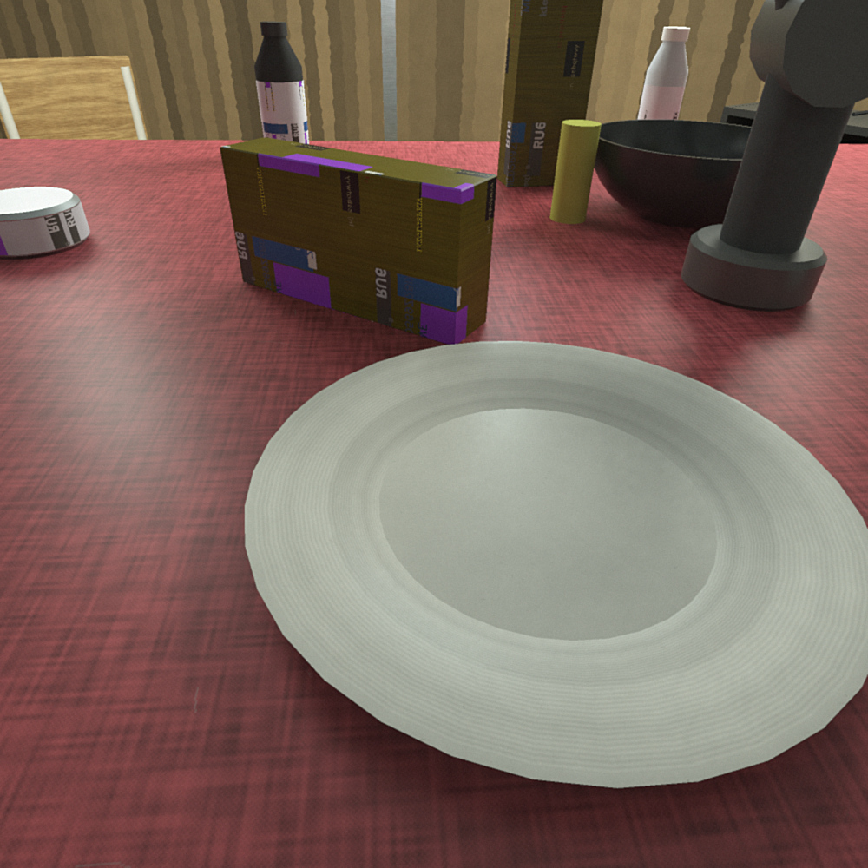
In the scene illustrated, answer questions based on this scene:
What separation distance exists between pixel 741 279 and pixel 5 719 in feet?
1.47

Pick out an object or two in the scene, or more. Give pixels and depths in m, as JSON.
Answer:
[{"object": "cylinder", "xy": [575, 170], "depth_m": 0.546}, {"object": "box", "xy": [364, 233], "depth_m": 0.361}]

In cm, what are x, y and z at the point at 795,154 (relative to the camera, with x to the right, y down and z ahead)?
(22.5, -17.4, 37.5)

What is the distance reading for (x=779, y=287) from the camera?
405 millimetres

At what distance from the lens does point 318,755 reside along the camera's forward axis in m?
0.17

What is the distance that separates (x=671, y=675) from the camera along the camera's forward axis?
0.592ft

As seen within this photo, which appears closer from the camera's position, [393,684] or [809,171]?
[393,684]

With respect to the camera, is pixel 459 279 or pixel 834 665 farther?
pixel 459 279

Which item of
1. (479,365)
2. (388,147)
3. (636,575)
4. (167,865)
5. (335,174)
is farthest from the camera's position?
(388,147)

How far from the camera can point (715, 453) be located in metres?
0.27

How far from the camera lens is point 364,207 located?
35.2cm

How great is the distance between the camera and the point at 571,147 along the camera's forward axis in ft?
1.76

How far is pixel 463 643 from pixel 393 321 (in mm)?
240

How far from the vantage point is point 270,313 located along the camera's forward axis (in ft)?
1.32

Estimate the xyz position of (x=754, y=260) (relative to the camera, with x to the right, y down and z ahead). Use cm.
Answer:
(21.4, -11.5, 40.2)

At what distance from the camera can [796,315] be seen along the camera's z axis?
1.363 ft

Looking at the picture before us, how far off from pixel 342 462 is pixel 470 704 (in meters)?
0.12

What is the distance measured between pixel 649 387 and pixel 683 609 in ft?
0.44
